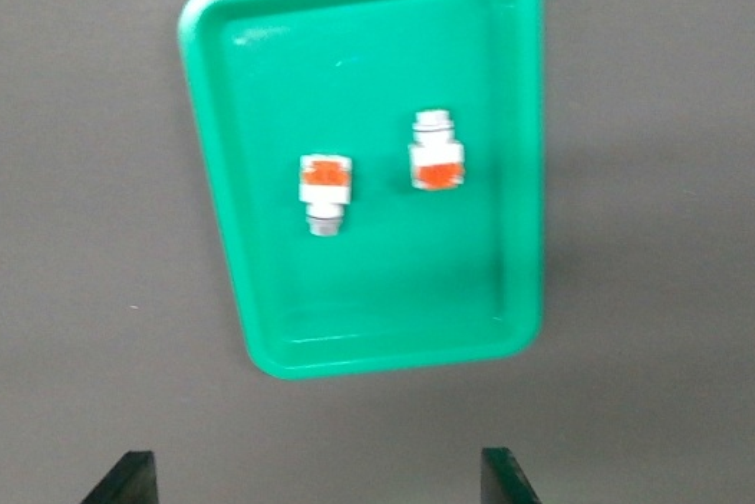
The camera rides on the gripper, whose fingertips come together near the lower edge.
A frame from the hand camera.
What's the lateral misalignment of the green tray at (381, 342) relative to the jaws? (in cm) 3 centimeters to the right
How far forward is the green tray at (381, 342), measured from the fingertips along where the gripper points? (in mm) 355 millimeters
